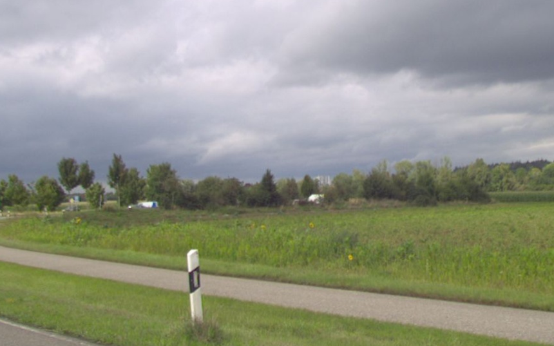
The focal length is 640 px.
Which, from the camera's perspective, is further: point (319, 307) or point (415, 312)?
point (319, 307)

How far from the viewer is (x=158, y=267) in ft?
62.6

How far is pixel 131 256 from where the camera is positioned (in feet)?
72.5

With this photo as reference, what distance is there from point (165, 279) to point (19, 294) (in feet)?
12.7

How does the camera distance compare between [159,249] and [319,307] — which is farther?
[159,249]

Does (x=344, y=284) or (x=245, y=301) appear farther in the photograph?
(x=344, y=284)

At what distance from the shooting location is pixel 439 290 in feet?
39.8

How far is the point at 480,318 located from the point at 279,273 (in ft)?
23.7

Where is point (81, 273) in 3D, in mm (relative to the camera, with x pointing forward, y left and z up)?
(19453, 5851, -2943)

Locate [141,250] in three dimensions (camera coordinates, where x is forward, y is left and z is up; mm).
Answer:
(21928, 4567, -2558)

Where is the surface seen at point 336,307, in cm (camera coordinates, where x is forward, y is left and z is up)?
(1131, -107, -232)

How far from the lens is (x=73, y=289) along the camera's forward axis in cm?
1433

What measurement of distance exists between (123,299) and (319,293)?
3942 millimetres

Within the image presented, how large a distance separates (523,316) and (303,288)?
520 centimetres

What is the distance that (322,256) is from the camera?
661 inches

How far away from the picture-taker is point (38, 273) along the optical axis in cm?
1982

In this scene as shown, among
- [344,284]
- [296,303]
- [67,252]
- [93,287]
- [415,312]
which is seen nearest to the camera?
[415,312]

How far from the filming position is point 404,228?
154ft

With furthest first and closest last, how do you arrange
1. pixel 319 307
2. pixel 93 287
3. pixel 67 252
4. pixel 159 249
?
1. pixel 67 252
2. pixel 159 249
3. pixel 93 287
4. pixel 319 307

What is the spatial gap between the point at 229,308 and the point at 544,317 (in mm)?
5030

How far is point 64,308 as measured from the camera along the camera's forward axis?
11522mm

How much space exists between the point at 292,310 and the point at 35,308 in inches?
175

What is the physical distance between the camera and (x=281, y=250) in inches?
700
